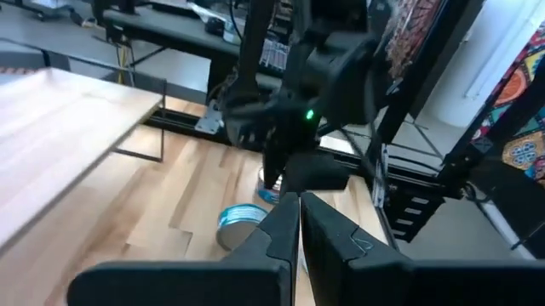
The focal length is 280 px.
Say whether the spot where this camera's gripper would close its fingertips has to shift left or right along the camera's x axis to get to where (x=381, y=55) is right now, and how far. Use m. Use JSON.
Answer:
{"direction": "right", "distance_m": 0.079}

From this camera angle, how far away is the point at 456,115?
3.947m

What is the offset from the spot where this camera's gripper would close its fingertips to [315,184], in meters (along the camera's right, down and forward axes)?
(0.031, 0.010, 0.170)

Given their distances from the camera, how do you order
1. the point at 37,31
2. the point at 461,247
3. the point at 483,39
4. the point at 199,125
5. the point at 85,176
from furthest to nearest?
1. the point at 483,39
2. the point at 37,31
3. the point at 461,247
4. the point at 199,125
5. the point at 85,176

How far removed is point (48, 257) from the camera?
35.7cm

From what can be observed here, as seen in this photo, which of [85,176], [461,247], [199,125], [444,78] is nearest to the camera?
[85,176]

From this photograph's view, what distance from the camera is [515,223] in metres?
2.192

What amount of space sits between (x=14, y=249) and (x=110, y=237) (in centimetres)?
10.8

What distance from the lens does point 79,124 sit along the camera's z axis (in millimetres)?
364

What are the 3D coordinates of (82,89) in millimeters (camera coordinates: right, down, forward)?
(-310, -107, 439)

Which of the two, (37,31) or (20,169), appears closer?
(20,169)

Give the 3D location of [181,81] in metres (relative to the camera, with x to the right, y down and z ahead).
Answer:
(-1.061, -0.853, 3.136)

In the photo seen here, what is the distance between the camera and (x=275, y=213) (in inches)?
3.29

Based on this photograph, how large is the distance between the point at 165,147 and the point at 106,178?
145 millimetres

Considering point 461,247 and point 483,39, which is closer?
point 461,247

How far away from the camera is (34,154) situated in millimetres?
300

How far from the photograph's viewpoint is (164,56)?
3.631m

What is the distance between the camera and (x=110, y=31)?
92.1cm

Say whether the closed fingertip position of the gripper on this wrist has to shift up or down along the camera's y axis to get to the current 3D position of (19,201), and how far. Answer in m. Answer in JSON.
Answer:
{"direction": "down", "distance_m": 0.023}

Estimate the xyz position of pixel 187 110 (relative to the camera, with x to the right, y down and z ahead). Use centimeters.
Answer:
(-24.2, -12.7, 76.5)

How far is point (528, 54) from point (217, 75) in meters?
2.889

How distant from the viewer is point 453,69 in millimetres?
3822

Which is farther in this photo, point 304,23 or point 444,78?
point 444,78

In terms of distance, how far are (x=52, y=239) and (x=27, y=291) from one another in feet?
0.243

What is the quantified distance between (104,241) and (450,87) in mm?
4593

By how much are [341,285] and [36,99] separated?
494 millimetres

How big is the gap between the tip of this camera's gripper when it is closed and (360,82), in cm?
16.4
